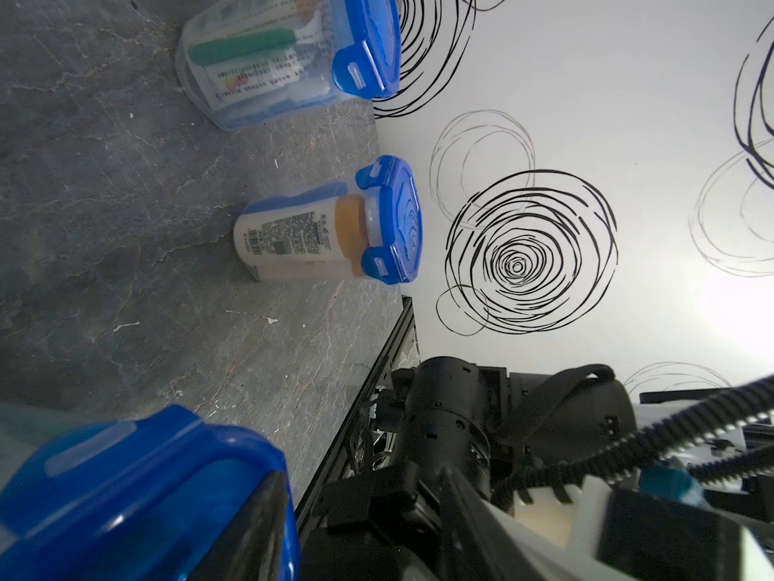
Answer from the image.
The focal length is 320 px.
Lining my fingers up with the tan cap near (x=350, y=229) takes a sideways move of 0.7 centimeters left.
The hand-frame displacement from the fingertips to the toiletry kits near (x=260, y=75) is 6.6 centimeters left, 11.2 centimeters up and 19.2 centimeters forward.
The tan cap near (x=350, y=229) appears at a camera distance of 22.7 centimeters.
